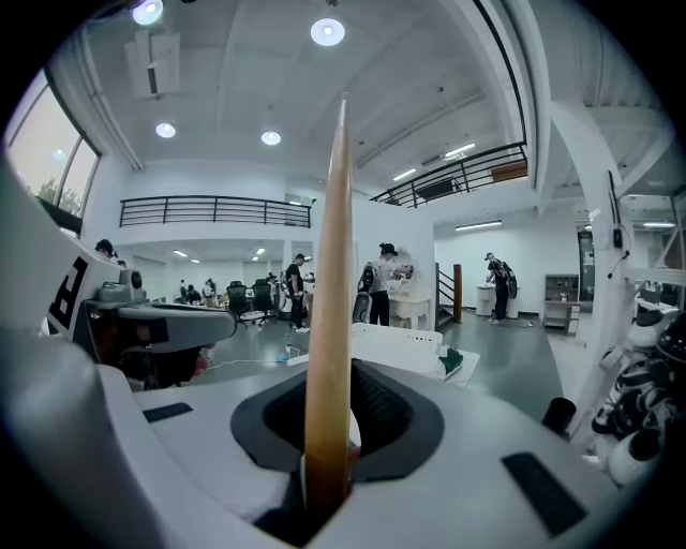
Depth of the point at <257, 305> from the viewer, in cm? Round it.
383

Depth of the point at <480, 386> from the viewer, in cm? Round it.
124

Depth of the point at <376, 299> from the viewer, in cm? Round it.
229

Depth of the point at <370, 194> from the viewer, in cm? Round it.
679

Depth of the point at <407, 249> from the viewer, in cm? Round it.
251

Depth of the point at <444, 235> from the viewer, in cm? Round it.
426

